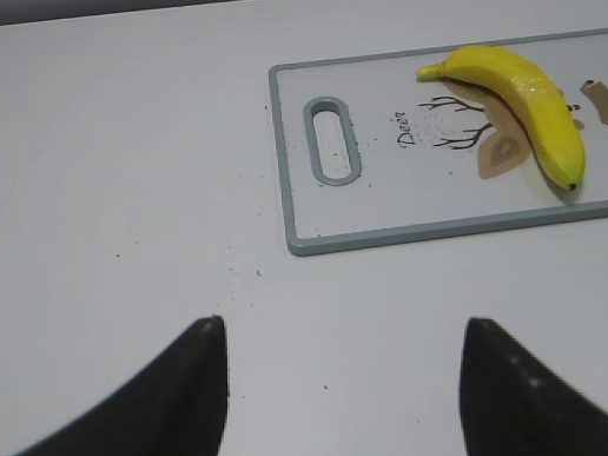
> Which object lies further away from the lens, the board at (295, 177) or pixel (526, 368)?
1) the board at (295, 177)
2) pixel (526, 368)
1
